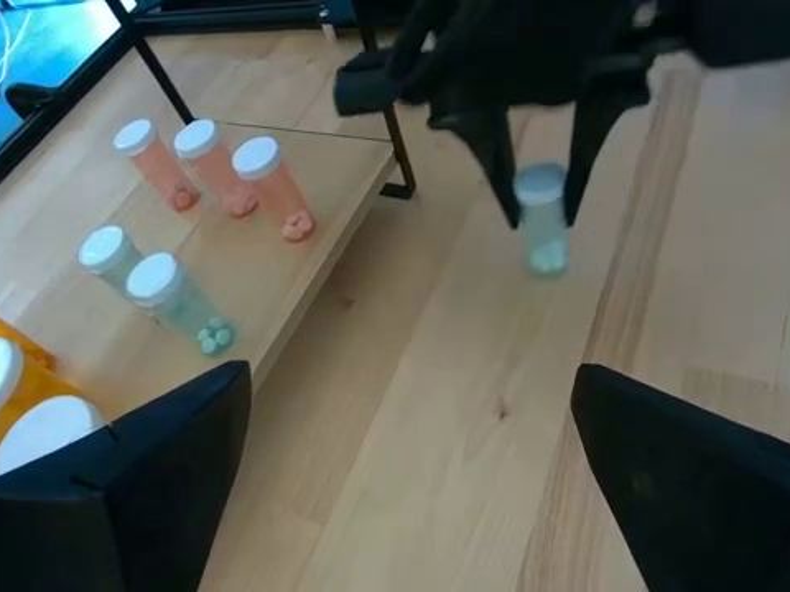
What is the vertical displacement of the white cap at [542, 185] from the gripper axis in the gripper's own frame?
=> up: 1.9 cm
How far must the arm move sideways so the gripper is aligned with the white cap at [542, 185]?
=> right: 7.8 cm
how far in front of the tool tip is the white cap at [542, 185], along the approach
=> 17.1 cm
